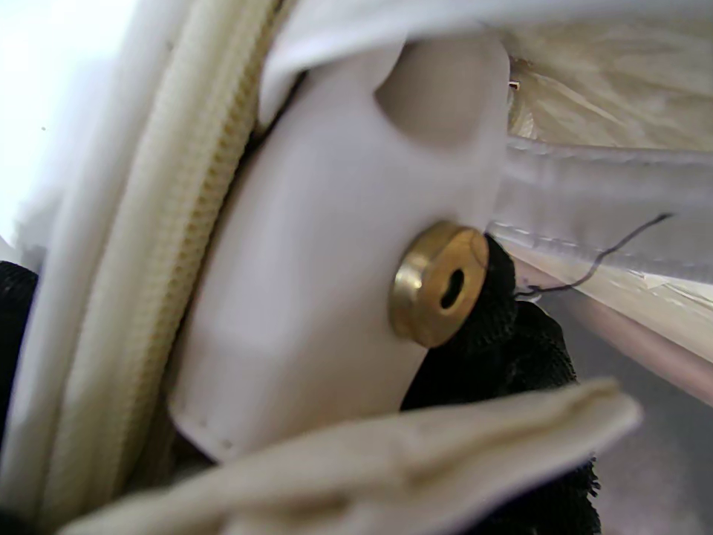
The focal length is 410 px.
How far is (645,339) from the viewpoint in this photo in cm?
40.2

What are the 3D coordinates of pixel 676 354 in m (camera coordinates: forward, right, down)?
(0.391, 0.295, 0.081)

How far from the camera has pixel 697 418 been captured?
376 millimetres

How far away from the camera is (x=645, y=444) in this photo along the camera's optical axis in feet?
1.249

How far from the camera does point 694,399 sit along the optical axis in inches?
14.98

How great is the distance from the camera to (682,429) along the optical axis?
0.377 metres

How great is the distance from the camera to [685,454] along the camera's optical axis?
0.371 metres

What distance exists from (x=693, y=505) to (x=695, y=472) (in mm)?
28

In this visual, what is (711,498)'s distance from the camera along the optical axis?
0.358 m

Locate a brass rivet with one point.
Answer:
(440,282)

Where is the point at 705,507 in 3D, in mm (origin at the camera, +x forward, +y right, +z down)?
(357, 298, 206)

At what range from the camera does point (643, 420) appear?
0.386 m
